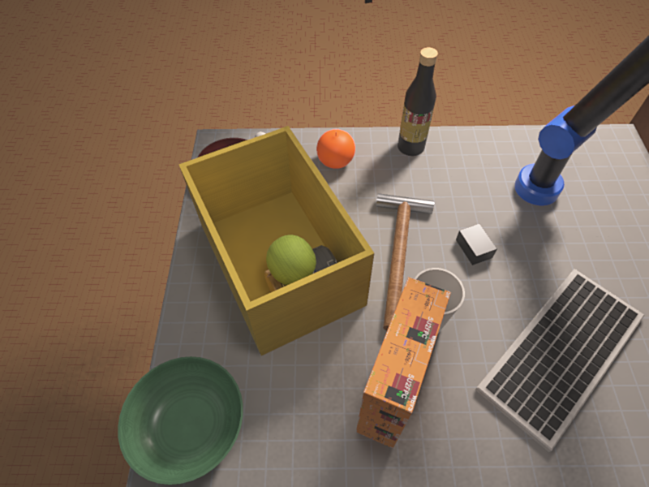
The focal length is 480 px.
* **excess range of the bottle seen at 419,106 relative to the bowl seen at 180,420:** 196mm.
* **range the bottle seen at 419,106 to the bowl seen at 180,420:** 694mm.
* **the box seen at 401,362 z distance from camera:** 582mm.
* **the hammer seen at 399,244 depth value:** 884mm.
